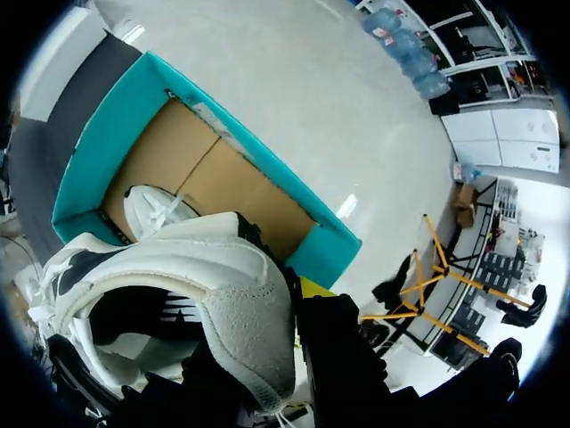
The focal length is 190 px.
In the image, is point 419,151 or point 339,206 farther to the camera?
point 419,151

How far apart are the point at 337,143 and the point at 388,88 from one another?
92.0cm

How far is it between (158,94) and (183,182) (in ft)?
0.56

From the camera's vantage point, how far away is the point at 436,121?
1.60m

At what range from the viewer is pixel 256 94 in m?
1.03

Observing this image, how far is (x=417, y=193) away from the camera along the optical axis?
157.2cm

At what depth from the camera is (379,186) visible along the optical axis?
55.30 inches

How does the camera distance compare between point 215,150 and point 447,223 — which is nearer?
point 215,150

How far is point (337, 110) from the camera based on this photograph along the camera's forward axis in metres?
1.20

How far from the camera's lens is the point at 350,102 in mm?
1225

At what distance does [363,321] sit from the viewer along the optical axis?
5.168 ft

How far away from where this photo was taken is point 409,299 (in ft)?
5.86

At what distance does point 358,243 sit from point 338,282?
1321 mm

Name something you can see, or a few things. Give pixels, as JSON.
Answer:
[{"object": "shoe", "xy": [206, 295]}]

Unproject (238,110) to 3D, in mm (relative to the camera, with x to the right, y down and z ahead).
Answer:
(-295, -613, 1015)

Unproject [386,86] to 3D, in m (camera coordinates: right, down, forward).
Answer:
(0.948, -1.163, 1.313)

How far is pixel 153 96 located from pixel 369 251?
164.7 centimetres
